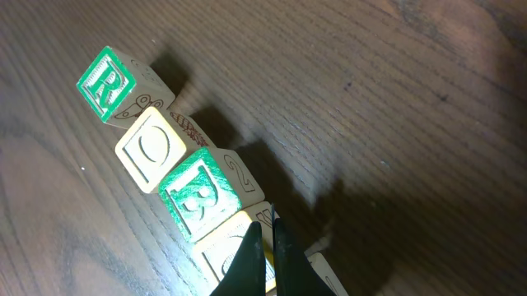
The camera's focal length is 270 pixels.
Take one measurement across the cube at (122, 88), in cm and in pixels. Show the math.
Physical span ≈ 3.9 cm
Endpoints: (95, 112), (148, 66)
Span in the image = √((148 − 95)² + (112 − 66)²) = 70 px
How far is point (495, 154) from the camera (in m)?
0.102
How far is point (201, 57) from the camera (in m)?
0.149
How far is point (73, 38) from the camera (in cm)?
18.5
